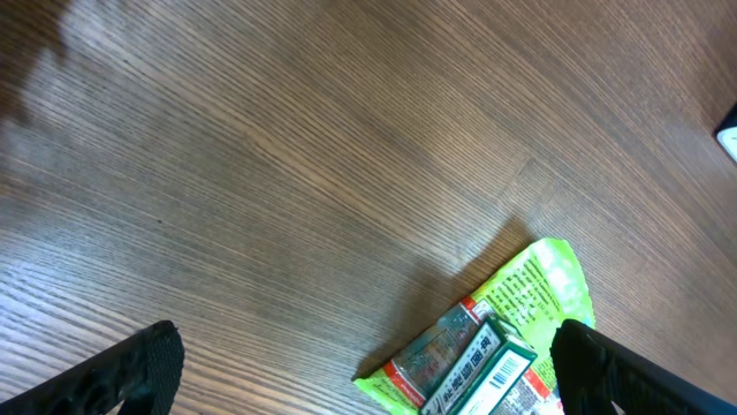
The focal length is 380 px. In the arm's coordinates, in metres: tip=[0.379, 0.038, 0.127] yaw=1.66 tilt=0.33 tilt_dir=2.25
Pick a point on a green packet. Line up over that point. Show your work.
Green packet: at (533, 292)
Going straight down, the gripper lands at: (304, 201)
Offset right in the picture ≈ 0.160 m
Offset up in the picture ≈ -0.073 m
Picture right, in the arm's axes = (cos(yaw), sin(yaw)) = (cos(1.66), sin(1.66)) = (-0.089, 0.996)
Picture up, in the arm's axes = (-sin(yaw), cos(yaw)) = (-0.996, -0.089)
Move = offset right × picture right + offset up × picture up = 0.160 × (-0.089, 0.996) + (-0.073) × (-0.996, -0.089) = (0.058, 0.166) m
Target = tip + move = (0.379, 0.038) + (0.058, 0.166) = (0.437, 0.204) m
Distance to move = √(0.058² + 0.166²) = 0.176 m
Lined up already (within 0.02 m)? 0.176 ≥ 0.02, so no
